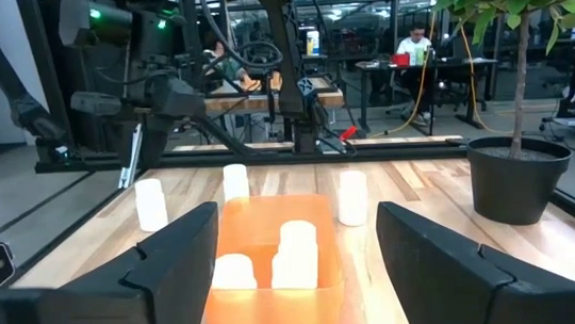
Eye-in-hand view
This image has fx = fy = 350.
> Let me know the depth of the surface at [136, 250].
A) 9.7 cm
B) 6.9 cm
B
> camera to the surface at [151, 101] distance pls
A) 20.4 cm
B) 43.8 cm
B
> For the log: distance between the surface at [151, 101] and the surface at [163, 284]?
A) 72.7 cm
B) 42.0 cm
B
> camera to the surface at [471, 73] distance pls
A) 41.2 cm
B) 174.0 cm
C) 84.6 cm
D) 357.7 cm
D
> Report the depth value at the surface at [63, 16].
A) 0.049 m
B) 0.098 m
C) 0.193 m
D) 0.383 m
D
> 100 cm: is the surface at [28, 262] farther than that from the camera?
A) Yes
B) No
B
